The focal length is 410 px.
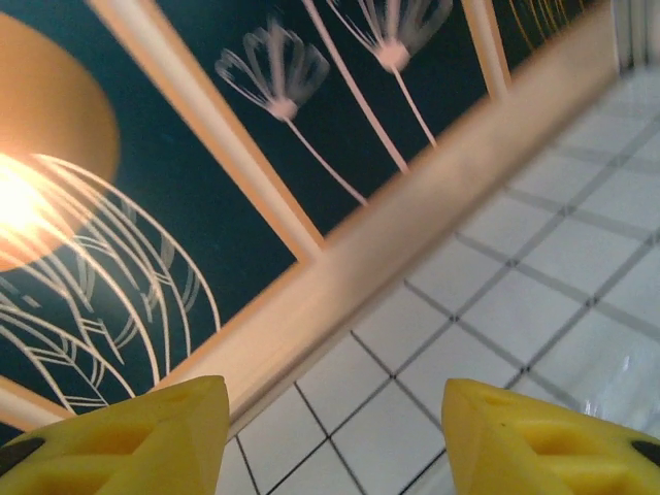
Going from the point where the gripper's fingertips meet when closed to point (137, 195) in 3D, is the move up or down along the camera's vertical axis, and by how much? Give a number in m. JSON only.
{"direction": "up", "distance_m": 0.089}

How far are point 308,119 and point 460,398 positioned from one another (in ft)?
1.370

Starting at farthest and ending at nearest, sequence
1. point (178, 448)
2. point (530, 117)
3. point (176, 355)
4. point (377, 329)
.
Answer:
1. point (530, 117)
2. point (377, 329)
3. point (176, 355)
4. point (178, 448)

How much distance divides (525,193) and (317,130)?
30.7 centimetres

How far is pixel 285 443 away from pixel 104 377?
221mm

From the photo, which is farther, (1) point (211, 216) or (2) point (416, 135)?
(2) point (416, 135)

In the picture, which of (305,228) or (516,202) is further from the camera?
(516,202)

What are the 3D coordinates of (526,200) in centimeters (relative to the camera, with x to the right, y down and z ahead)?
(27.0, -6.7, 55.2)

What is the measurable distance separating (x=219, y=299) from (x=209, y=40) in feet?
0.913

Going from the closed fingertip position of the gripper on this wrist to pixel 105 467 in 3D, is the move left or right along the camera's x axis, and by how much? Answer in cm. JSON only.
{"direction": "left", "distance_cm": 3.4}

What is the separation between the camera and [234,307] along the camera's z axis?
1.642ft

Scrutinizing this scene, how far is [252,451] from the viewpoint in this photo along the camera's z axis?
49.6 cm

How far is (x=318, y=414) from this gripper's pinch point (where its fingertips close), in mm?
425

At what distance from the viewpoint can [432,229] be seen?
0.595 meters

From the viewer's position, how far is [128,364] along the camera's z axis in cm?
46.5

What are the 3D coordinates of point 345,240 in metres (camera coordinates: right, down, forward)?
(0.023, -0.012, 0.537)

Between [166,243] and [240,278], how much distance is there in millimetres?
97

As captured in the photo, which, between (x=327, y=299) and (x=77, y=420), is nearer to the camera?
(x=77, y=420)

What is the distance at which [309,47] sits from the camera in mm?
430

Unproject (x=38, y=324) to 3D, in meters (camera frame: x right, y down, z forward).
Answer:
(-0.292, 0.075, 0.407)

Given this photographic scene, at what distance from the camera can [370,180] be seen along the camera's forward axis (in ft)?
1.719

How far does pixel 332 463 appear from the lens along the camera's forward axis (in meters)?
0.435

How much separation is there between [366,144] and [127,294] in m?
0.325

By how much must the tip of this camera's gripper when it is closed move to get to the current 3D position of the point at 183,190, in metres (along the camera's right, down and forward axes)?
(-0.153, -0.096, 0.331)

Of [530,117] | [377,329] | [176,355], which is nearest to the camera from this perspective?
[176,355]

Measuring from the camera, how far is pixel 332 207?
51.3 centimetres

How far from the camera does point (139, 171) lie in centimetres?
40.0
